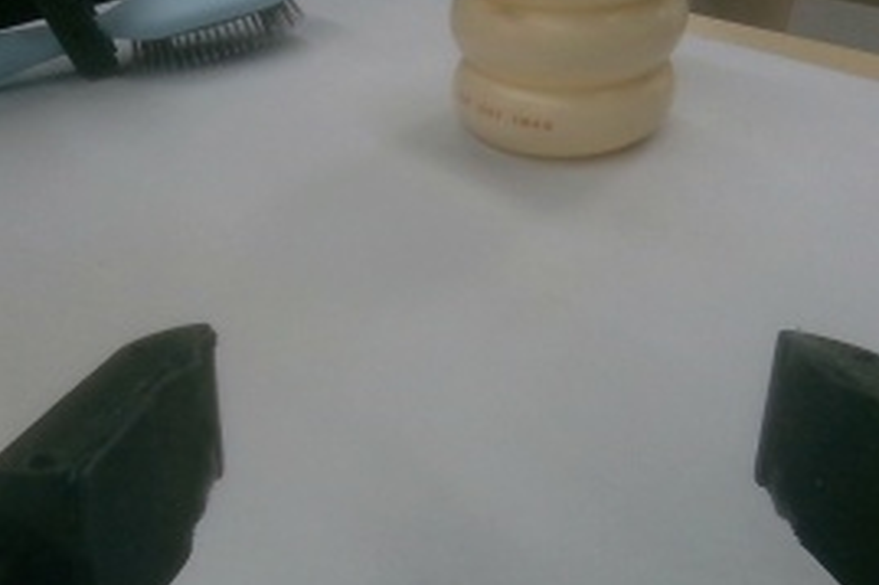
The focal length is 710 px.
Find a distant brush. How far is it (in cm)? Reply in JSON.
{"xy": [125, 21], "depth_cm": 42.2}
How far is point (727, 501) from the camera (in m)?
0.183
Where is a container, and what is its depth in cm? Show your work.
Position in the image: (566, 34)
Opposite edges: (455, 40), (678, 40)
Size in pixels = 678 − 455 = 223 px
True size ≈ 9.3 cm
Distance from the camera = focal length × true size / size in pixels = 710 × 9.3 / 223 = 29.6 cm
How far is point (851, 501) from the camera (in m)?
0.080
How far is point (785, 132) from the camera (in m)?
0.333
